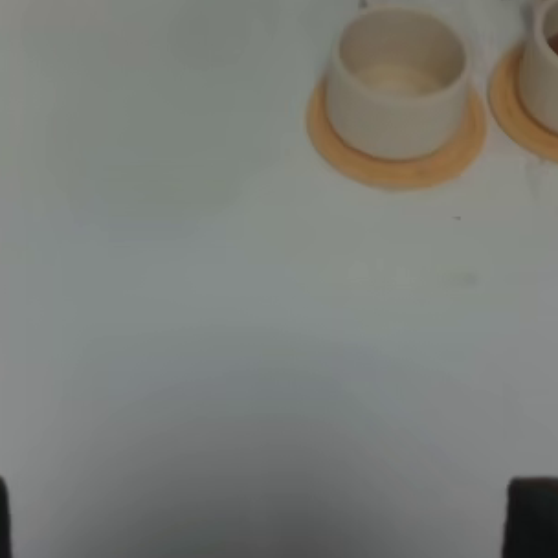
Does the cup at (x=399, y=68) stretch wider than 4 cm?
Yes

